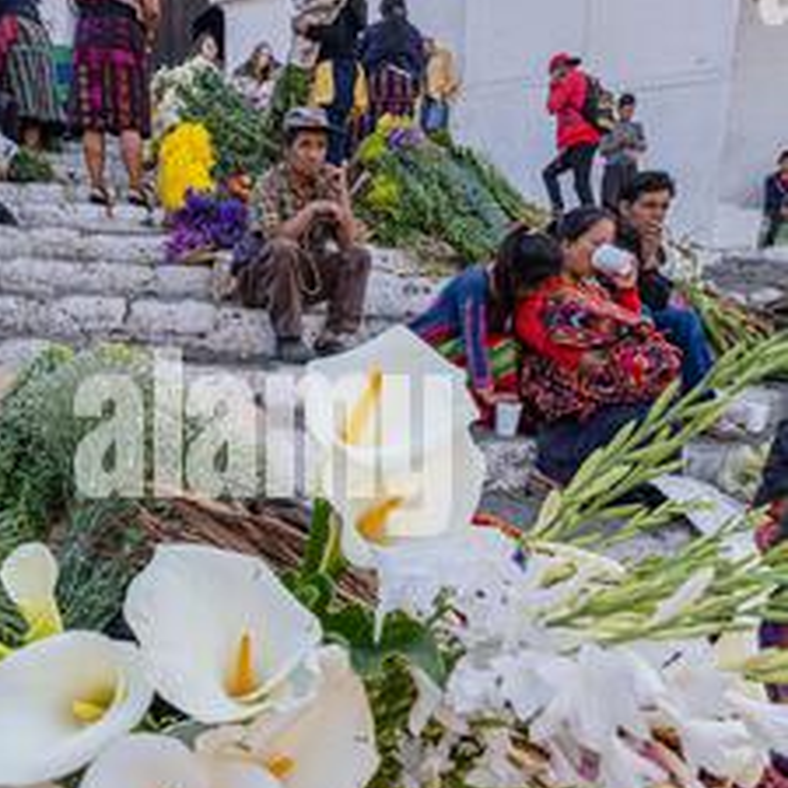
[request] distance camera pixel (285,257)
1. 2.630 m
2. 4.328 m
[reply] 2
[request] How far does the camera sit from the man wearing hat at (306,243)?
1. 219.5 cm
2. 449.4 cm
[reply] 2
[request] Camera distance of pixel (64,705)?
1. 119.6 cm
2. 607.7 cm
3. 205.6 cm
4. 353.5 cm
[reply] 1
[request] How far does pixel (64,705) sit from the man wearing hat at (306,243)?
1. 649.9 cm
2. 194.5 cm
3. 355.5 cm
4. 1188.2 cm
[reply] 3
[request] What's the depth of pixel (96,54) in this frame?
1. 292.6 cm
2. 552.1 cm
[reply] 2
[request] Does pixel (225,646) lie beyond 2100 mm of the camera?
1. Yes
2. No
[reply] 2
